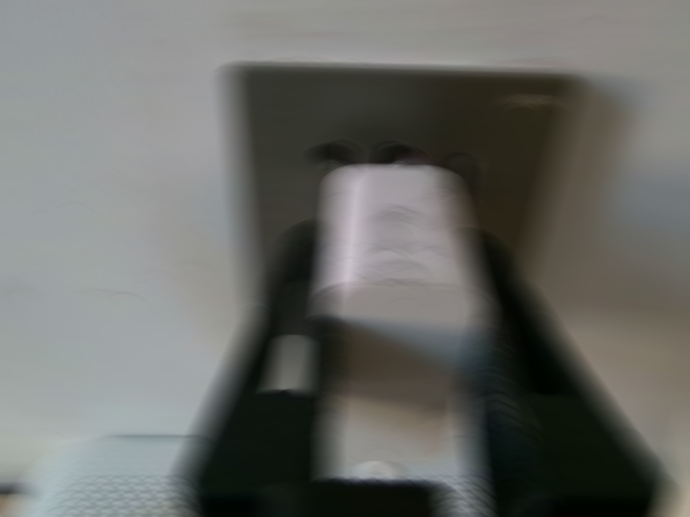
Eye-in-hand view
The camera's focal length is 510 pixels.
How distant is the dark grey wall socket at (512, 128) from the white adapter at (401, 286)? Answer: ~69 millimeters
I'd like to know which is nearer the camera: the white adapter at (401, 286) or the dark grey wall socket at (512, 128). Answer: The white adapter
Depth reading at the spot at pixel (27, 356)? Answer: ~191 millimeters
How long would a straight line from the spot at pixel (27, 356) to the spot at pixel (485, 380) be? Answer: ~175 millimeters
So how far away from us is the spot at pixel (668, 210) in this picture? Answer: ~158 millimeters
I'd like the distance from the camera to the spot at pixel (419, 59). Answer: ~136 millimeters
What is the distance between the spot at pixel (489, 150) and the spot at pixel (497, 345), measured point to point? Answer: ~70 millimeters
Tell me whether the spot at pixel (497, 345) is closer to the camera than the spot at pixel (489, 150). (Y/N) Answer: Y
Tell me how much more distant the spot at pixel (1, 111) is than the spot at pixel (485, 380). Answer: ~52 millimeters
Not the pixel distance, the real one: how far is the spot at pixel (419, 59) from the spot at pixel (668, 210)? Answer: ~92 millimeters
